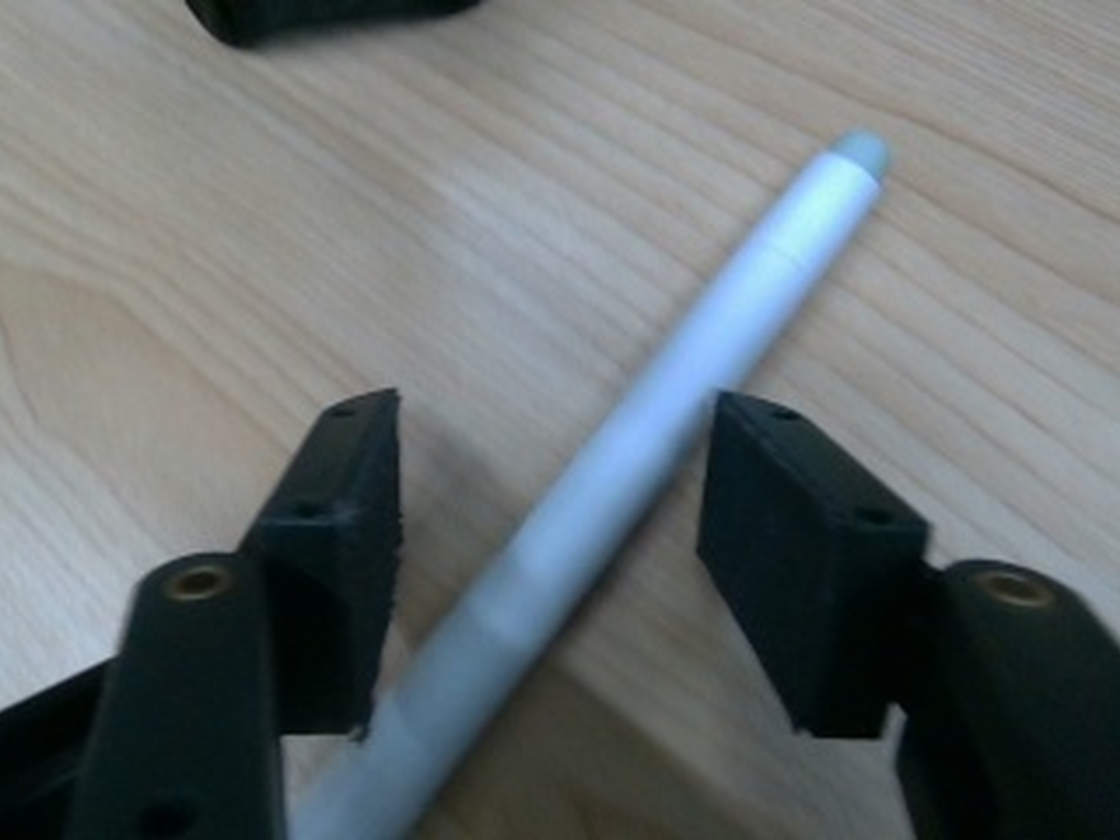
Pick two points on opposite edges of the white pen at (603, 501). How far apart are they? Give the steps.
Real size ≈ 1.2 cm
Opposite edges: (565, 471), (631, 523)
Apparent size = √((631 − 565)² + (523 − 471)²) = 84 px
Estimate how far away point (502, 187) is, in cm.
13.2
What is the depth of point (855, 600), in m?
0.069
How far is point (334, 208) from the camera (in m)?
0.132
